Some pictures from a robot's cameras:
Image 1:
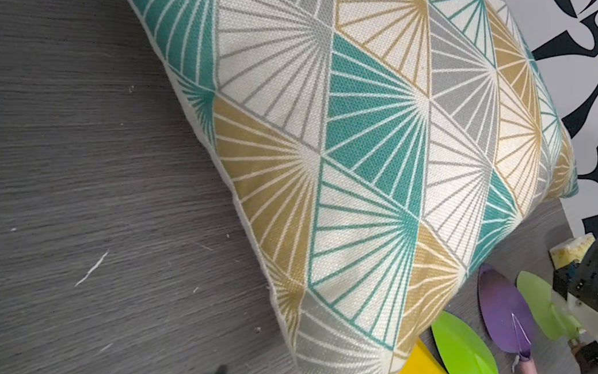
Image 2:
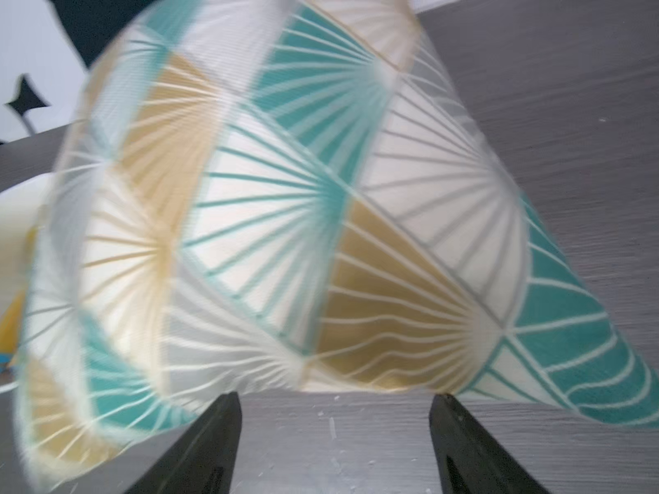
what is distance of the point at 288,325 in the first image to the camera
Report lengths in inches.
9.7 inches.
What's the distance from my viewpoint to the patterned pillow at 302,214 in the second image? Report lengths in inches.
4.1 inches.
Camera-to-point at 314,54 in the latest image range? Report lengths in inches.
4.7 inches.
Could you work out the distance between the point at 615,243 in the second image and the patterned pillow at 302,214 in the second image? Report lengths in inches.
11.1 inches.
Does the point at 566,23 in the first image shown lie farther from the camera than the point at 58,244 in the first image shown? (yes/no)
Yes.
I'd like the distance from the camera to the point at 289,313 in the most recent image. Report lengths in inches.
4.0 inches.
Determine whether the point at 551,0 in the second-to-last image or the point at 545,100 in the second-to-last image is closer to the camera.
The point at 545,100 in the second-to-last image.
